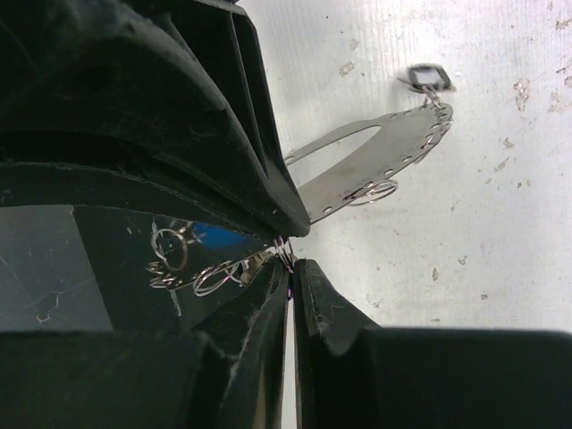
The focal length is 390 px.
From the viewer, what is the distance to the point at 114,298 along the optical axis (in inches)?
14.14

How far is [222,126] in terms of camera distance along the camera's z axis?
8.4 cm

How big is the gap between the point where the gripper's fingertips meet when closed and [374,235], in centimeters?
17.4

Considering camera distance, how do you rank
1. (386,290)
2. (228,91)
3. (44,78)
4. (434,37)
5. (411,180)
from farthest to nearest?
(386,290) → (411,180) → (434,37) → (228,91) → (44,78)

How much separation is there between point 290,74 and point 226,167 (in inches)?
8.06

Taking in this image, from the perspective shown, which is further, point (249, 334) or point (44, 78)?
point (249, 334)

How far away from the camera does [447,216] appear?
29.6cm

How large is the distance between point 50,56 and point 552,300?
0.37 metres

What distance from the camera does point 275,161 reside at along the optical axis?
14.1 cm

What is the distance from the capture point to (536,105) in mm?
264

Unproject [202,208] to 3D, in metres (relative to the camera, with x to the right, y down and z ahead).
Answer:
(-0.024, -0.002, 0.111)

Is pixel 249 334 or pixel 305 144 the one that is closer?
pixel 249 334

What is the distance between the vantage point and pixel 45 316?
1.235ft

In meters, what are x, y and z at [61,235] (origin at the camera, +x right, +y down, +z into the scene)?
(-0.199, 0.019, 0.347)

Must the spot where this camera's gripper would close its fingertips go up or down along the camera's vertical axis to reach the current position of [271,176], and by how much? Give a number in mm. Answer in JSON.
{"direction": "up", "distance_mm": 30}

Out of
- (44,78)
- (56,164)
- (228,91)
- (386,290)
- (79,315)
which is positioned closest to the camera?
(44,78)

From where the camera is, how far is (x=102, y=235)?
1.119ft

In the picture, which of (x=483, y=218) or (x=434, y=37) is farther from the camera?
(x=483, y=218)

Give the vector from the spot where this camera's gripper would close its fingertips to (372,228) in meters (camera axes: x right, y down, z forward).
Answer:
(0.067, -0.007, 0.158)

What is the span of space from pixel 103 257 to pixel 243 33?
28.5cm

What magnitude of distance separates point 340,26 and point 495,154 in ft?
0.47

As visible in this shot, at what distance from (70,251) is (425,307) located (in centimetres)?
31.5

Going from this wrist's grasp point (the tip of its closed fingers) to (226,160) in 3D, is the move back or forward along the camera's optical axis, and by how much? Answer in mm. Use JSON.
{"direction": "back", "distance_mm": 54}

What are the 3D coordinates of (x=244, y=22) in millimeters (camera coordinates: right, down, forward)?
(-13, -61, 124)

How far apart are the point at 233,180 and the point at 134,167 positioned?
0.03 metres

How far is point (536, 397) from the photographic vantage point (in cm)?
3.0

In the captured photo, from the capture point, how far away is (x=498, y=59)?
26.0cm
